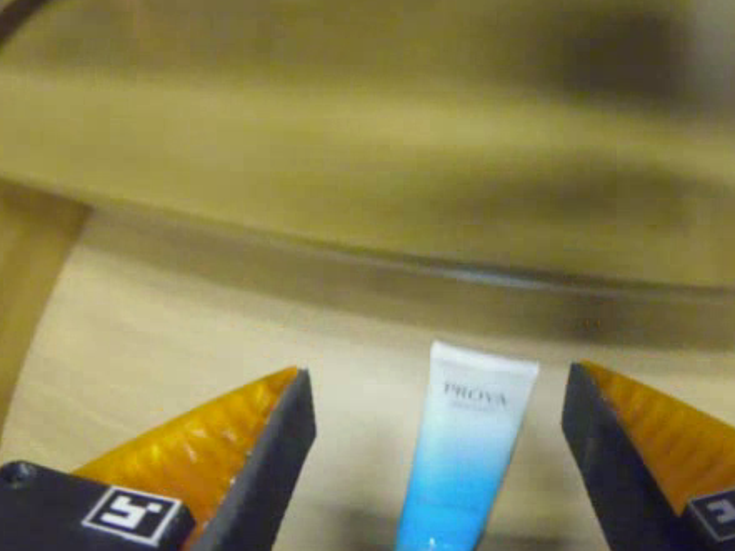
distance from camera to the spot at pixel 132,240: 278 millimetres
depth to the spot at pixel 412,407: 230 millimetres
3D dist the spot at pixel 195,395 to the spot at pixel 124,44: 182 millimetres
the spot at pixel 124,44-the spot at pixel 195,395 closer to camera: The spot at pixel 124,44
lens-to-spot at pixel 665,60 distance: 153 millimetres
